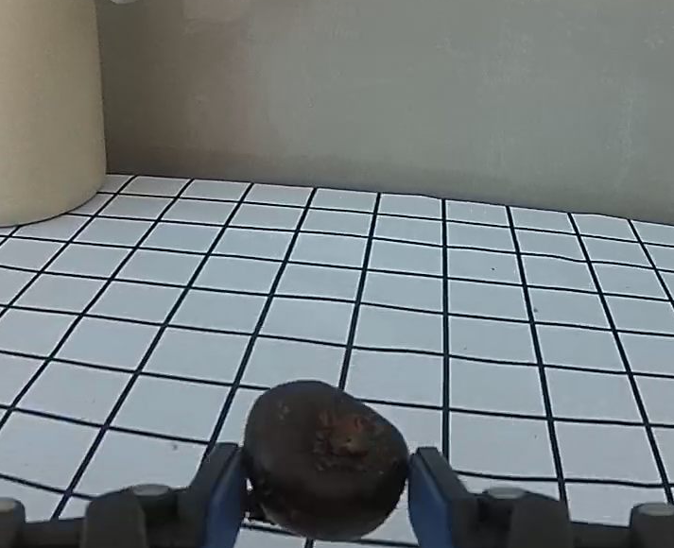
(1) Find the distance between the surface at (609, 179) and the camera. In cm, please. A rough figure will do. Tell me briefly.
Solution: Somewhere near 52 cm.
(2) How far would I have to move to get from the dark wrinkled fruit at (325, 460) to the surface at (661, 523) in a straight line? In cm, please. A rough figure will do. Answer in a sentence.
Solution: My estimate is 7 cm.
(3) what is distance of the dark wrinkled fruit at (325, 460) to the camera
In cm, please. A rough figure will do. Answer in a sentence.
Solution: The dark wrinkled fruit at (325, 460) sits about 13 cm away.
